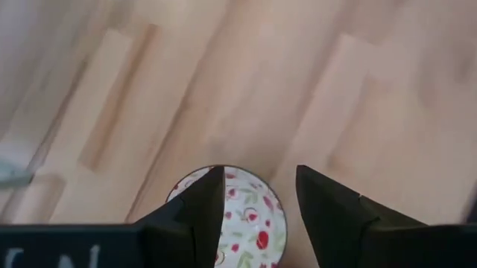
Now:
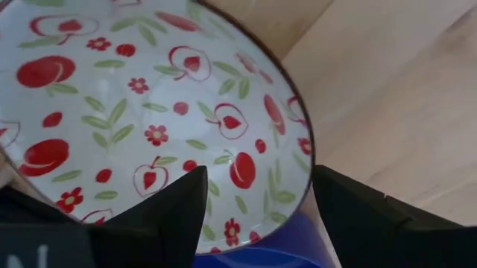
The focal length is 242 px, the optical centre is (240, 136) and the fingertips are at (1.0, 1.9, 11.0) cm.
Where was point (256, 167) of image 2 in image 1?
[268, 235]
